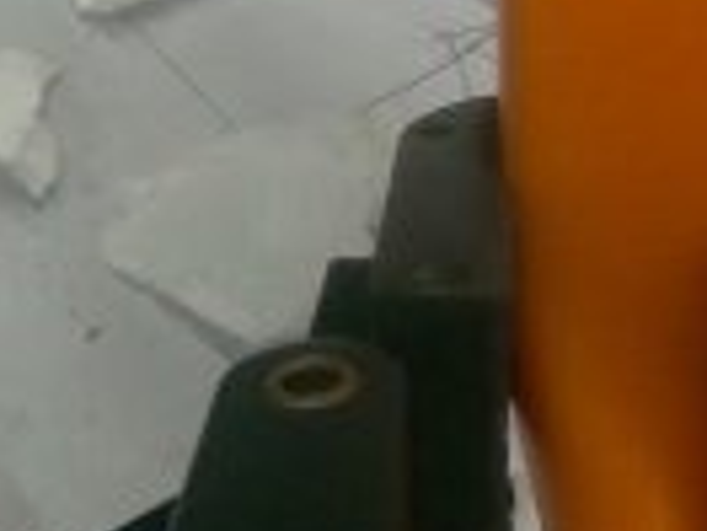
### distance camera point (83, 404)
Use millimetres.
227 mm

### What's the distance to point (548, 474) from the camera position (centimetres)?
10 cm

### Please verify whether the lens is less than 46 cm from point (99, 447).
yes

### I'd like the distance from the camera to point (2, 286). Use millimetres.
238 mm

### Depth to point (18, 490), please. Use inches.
9 in

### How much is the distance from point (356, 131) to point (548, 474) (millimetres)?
136 mm

